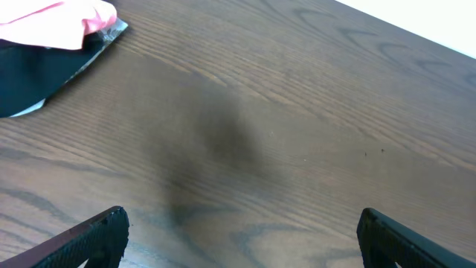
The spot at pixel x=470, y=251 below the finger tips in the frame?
Yes.

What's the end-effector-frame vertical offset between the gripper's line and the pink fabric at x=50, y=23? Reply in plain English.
For the arm to point straight at the pink fabric, its up/down shift in the gripper's own frame is 0.066 metres up.

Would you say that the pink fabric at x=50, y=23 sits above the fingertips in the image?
Yes.

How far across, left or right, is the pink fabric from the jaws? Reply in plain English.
Centering the tool tip on the pink fabric calls for a sideways translation of 0.207 metres to the left.

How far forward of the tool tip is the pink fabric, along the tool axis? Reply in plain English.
The remaining forward travel before the fingers are even with the pink fabric is 0.216 metres.

